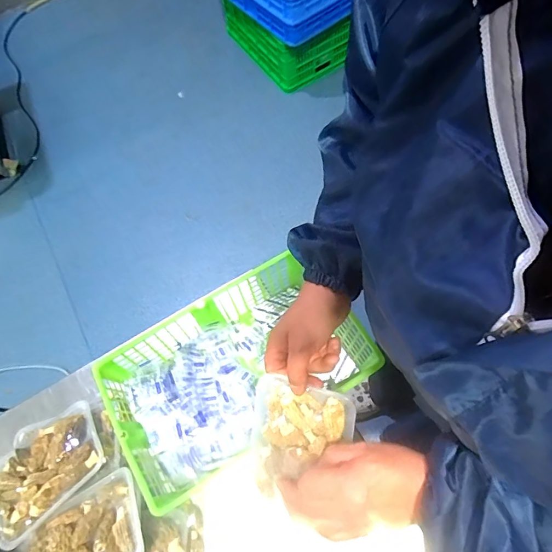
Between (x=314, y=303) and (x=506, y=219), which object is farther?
(x=314, y=303)

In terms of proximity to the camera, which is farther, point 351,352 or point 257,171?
point 257,171

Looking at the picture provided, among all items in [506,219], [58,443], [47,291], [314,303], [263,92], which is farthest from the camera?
[263,92]

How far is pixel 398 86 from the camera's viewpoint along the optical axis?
22.1 cm

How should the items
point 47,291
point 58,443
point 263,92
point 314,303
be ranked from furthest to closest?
point 263,92, point 47,291, point 58,443, point 314,303

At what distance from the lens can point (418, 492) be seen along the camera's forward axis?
1.181 feet

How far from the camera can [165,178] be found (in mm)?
1733

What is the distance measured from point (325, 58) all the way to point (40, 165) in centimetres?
135.9

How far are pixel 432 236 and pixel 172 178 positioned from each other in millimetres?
1666

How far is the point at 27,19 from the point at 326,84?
5.106 ft

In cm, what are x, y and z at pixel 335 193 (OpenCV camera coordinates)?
(6.2, -8.6, 41.6)

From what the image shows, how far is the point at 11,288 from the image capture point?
1.58 metres

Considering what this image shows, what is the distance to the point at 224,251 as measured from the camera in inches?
61.10

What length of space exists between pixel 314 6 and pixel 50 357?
5.418ft

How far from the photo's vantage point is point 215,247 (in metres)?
1.56

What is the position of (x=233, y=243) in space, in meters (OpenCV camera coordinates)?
(-0.166, -0.127, 1.567)

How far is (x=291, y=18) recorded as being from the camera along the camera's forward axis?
153.7 cm

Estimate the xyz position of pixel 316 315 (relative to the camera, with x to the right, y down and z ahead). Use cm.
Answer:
(4.1, 3.9, 40.3)

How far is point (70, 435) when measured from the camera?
0.53 m

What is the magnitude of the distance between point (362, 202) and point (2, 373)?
1.61m

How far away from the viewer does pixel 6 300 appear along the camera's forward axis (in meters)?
1.56

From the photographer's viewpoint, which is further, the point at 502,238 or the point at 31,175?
the point at 31,175

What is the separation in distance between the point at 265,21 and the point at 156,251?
1.03 meters
